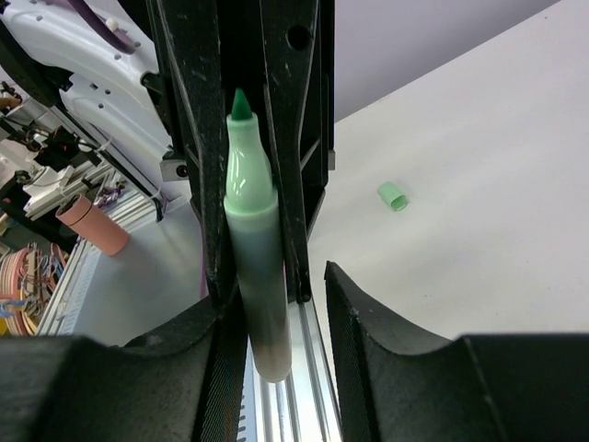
the pale green pen located at (250, 203) lateral displacement from the fingertips: 9 mm left
the pale green pen located at (250, 203) distance from viewpoint: 92 mm
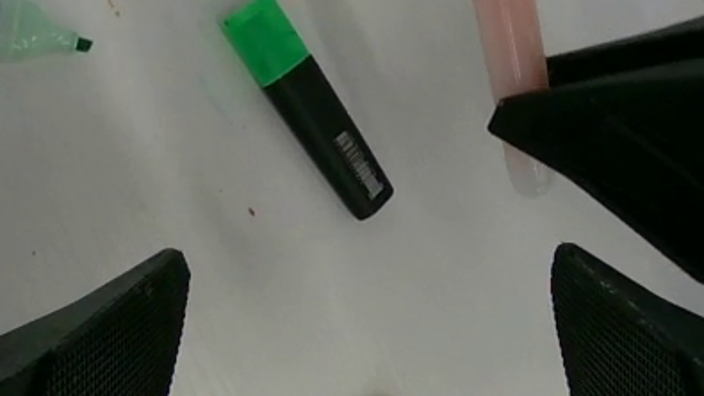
the black marker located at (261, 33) lateral displacement from the fingertips: 44 mm left
the black marker distance from viewpoint: 287 mm
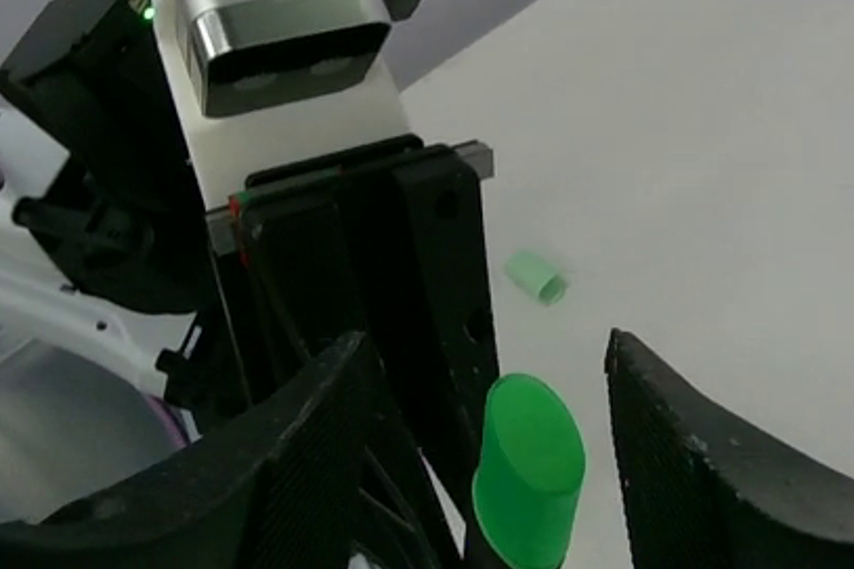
the green cap located at (529, 473) lateral displacement from the fingertips: 8 mm right
the green cap located at (529, 473) distance from viewpoint: 147 mm
